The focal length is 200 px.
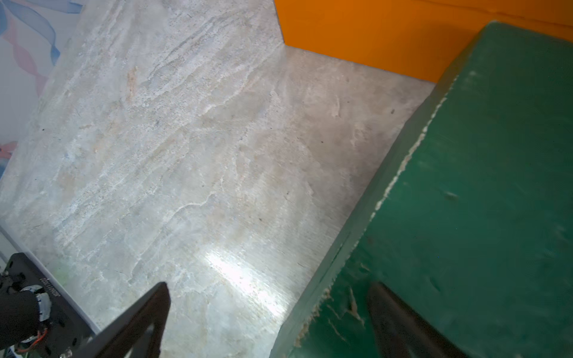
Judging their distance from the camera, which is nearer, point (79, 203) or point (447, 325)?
point (447, 325)

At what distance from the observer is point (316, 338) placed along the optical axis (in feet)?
0.288

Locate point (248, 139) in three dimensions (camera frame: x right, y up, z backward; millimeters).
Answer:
(-32, 48, -257)

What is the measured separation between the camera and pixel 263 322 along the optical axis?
0.222 metres

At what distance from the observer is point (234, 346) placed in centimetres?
22.6

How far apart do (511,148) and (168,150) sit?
327mm

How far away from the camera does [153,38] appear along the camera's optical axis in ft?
1.055

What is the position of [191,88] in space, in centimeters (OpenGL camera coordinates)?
(-11.9, 12.3, -29.0)

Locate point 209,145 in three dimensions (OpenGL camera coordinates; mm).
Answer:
(-87, 42, -271)

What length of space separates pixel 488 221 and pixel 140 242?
0.344 meters

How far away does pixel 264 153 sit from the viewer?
249 millimetres

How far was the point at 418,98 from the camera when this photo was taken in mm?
213

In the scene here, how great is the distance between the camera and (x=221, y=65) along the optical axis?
28.3 cm

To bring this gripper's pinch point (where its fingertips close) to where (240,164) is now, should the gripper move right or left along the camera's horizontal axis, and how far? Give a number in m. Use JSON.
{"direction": "left", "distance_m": 0.043}

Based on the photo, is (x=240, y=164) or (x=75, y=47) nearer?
(x=240, y=164)

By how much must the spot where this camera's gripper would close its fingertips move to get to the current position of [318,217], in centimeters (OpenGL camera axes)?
(4.9, 1.1, -12.7)

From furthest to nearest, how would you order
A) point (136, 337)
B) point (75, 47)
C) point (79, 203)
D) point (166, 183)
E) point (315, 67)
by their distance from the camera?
point (75, 47)
point (79, 203)
point (166, 183)
point (315, 67)
point (136, 337)

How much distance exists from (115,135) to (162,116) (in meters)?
0.090

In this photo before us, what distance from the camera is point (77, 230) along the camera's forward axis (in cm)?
31.0

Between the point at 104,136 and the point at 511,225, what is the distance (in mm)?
452

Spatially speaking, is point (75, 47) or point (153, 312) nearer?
point (153, 312)

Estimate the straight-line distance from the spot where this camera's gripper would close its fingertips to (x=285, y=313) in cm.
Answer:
14.8

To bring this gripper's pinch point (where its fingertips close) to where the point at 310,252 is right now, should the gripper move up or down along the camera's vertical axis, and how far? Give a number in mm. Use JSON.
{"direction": "down", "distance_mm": 24}

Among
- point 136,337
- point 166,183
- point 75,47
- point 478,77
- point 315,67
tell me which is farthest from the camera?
point 75,47

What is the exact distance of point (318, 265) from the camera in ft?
0.706

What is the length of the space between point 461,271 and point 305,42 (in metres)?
0.241

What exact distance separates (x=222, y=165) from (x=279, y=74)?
133 mm
